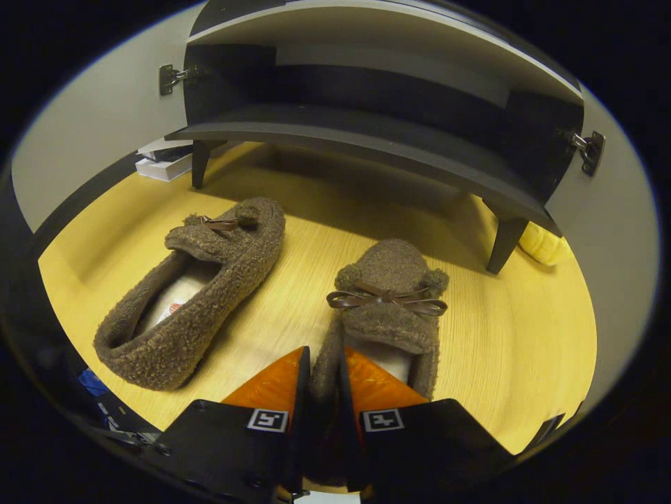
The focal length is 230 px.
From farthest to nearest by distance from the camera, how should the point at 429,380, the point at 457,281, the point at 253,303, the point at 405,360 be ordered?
the point at 457,281 > the point at 253,303 > the point at 405,360 > the point at 429,380

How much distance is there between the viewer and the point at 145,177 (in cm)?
31.5

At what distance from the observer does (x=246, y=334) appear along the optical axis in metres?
0.156

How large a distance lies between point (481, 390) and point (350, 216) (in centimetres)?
26.9

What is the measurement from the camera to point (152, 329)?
8.8 cm

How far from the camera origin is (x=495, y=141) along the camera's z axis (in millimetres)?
305

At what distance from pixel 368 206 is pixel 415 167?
134 mm

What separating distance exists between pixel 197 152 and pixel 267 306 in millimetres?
255

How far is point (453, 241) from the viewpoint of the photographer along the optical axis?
0.890ft

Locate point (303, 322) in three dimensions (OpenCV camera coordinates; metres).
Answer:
(-0.025, 0.065, 0.172)

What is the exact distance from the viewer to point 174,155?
1.005 feet

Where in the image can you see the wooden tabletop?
(504,350)

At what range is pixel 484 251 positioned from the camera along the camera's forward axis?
26.6cm

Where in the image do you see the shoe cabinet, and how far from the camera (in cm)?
(364,136), 18.7 cm

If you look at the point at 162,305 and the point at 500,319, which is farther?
the point at 500,319

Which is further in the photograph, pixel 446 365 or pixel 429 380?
pixel 446 365

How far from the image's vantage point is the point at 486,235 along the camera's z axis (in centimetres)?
29.4

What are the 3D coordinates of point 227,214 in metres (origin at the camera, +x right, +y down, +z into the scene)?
(-0.090, -0.036, 0.169)
